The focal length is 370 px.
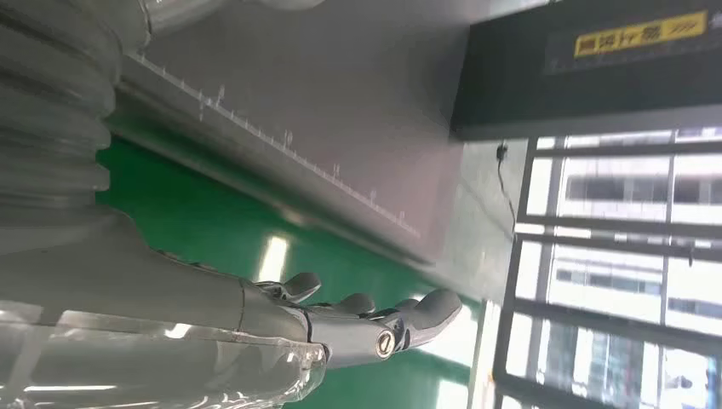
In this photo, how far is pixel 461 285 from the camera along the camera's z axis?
505mm

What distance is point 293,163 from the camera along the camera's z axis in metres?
0.24

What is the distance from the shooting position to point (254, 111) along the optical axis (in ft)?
0.69

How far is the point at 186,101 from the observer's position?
18.0cm

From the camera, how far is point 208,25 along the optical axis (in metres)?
0.18

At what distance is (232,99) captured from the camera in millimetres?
199

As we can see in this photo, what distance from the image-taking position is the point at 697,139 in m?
1.93

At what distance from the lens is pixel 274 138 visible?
8.77 inches
